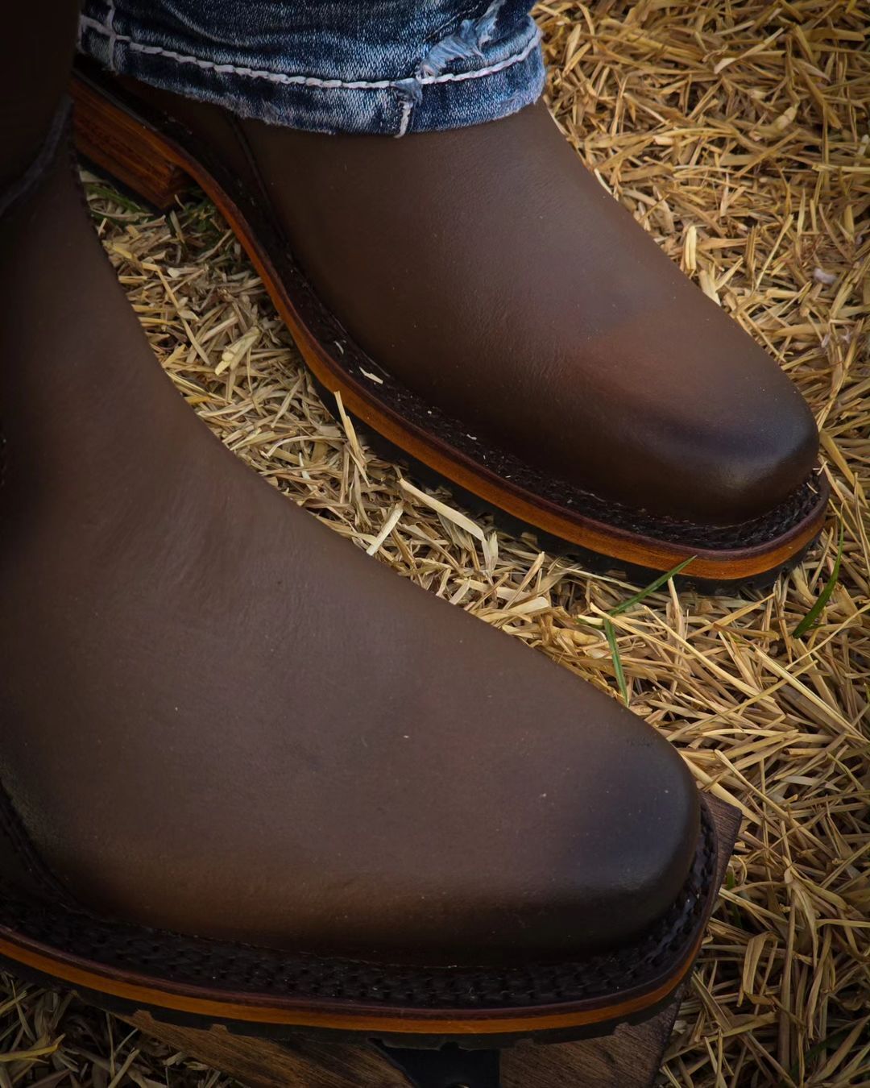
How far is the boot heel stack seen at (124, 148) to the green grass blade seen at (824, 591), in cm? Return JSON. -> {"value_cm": 26.0}
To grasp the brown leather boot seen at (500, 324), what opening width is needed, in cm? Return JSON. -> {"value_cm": 9.6}
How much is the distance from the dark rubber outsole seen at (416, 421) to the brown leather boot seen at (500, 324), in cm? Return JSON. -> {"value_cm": 4.2}
